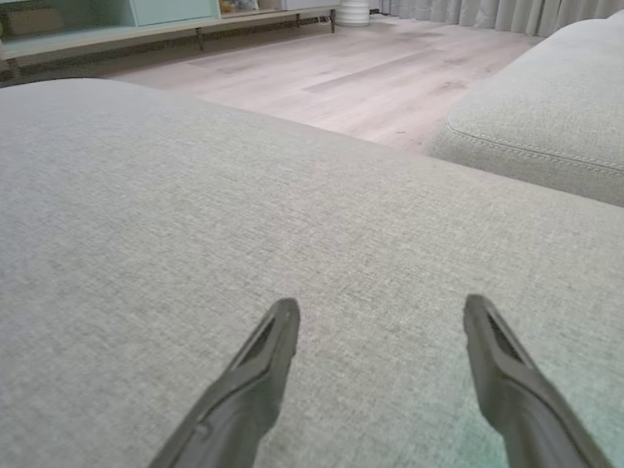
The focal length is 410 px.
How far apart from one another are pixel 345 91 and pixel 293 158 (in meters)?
1.61

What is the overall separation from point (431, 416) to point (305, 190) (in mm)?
143

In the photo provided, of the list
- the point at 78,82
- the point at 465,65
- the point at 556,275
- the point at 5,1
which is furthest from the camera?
the point at 465,65

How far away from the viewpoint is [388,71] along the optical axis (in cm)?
205.3

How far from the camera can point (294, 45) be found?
102.15 inches

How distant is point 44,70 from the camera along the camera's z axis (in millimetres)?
2084

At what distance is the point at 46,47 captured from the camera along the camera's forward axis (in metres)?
1.78

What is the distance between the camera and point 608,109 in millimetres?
407

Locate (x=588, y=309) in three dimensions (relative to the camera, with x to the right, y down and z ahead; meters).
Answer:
(0.102, 0.027, 0.136)

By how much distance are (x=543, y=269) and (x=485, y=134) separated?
1.012ft

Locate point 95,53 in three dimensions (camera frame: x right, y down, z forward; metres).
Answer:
(-1.078, -0.901, 2.317)

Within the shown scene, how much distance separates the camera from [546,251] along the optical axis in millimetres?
169

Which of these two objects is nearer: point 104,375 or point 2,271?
point 104,375

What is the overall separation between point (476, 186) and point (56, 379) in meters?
0.21

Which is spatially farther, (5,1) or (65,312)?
(5,1)

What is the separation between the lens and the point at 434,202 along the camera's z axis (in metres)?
0.21

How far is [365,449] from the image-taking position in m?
0.10

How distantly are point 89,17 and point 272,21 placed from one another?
128.5cm

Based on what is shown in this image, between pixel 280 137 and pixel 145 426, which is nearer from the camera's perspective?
pixel 145 426

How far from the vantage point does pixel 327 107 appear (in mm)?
1603

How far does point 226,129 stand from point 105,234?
140 mm

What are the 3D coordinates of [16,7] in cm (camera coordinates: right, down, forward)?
(-118.1, -90.6, 187.9)

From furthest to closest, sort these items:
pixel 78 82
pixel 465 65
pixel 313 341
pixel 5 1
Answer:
pixel 465 65 > pixel 5 1 > pixel 78 82 > pixel 313 341
